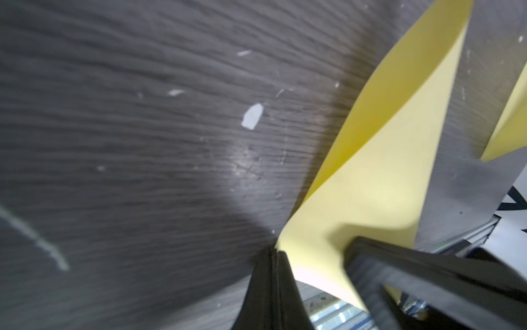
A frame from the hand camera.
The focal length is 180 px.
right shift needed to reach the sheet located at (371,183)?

yes

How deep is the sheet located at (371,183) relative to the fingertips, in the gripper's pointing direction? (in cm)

0.5

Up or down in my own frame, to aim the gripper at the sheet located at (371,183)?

up

